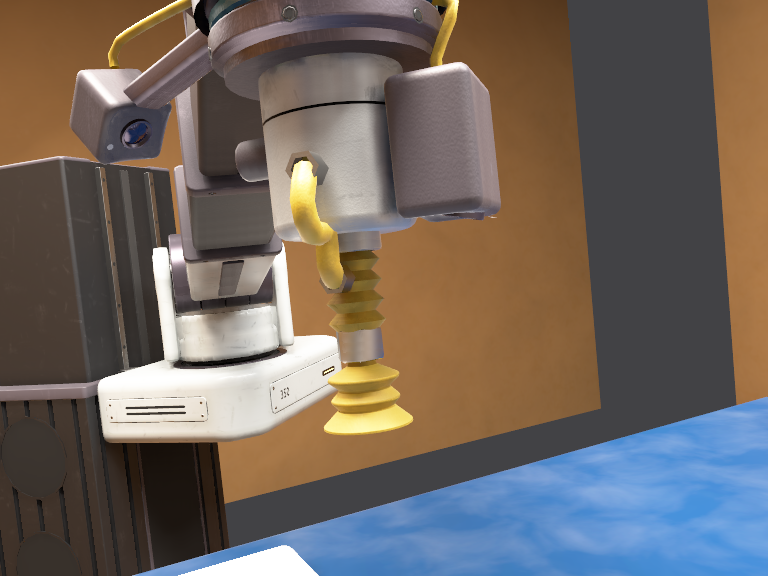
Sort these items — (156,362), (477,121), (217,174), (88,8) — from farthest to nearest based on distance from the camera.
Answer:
1. (88,8)
2. (156,362)
3. (217,174)
4. (477,121)

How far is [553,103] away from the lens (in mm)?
3934

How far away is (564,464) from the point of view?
492mm

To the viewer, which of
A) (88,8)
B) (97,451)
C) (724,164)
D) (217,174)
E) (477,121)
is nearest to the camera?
(477,121)

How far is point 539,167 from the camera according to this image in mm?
3894

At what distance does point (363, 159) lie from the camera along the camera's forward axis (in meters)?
0.176

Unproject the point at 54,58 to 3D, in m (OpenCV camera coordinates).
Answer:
(-1.315, -0.916, 2.812)

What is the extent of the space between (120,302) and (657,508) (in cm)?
82.1

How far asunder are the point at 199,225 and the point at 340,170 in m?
0.429

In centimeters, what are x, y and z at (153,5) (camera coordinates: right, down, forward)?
(-97.4, -119.4, 297.8)

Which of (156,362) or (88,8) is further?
(88,8)

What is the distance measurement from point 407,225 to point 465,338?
3.534 meters

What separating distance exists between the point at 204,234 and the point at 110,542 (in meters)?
0.559

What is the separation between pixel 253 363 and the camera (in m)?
0.949

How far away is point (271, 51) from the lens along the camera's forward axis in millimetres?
169

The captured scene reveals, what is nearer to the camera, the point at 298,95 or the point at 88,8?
the point at 298,95

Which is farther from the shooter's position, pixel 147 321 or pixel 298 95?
pixel 147 321

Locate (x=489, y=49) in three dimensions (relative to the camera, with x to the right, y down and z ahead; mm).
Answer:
(560, -1266, 3740)

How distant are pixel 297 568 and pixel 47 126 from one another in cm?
288.7

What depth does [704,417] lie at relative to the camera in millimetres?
572

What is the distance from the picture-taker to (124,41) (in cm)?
23.8

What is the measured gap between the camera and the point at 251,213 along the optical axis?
56.6 centimetres

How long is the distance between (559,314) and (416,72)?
3.923 metres
